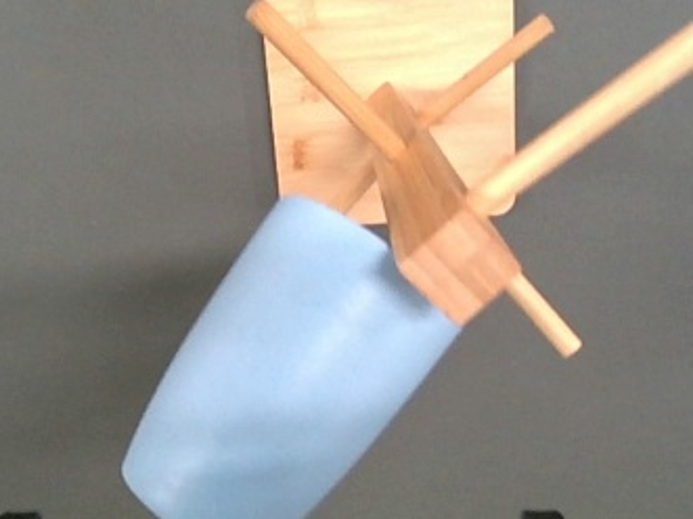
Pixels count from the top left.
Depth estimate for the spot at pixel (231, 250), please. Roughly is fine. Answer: 0.57 meters.
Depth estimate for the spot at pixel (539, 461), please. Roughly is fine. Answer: 0.63 meters.
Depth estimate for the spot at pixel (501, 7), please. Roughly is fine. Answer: 0.52 meters.
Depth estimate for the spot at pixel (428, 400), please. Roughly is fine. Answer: 0.61 meters.
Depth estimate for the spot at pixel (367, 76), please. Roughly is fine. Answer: 0.53 meters.
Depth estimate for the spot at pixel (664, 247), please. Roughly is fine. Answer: 0.58 meters.
